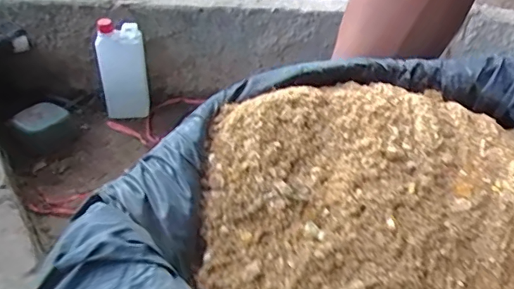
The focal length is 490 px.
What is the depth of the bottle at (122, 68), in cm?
107.9
